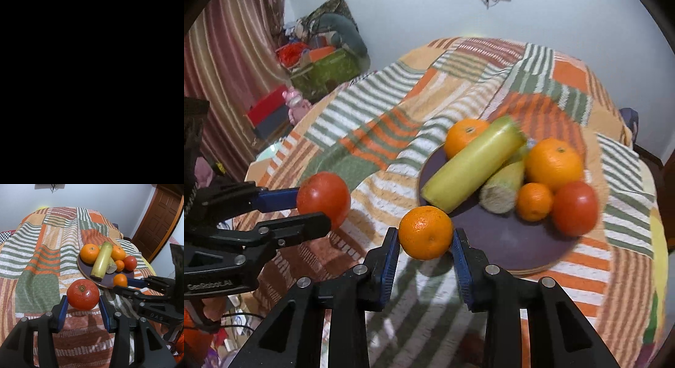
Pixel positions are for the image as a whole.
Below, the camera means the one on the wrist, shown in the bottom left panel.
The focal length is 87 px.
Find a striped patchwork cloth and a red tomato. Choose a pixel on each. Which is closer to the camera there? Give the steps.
Striped patchwork cloth: pixel (38, 263), depth ~ 21.3 cm
Red tomato: pixel (83, 294), depth ~ 10.5 cm
Depths: 10.5 < 21.3
Closer to the camera: red tomato
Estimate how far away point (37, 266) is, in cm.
20.7
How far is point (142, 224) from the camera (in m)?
1.474
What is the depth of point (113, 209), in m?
1.193
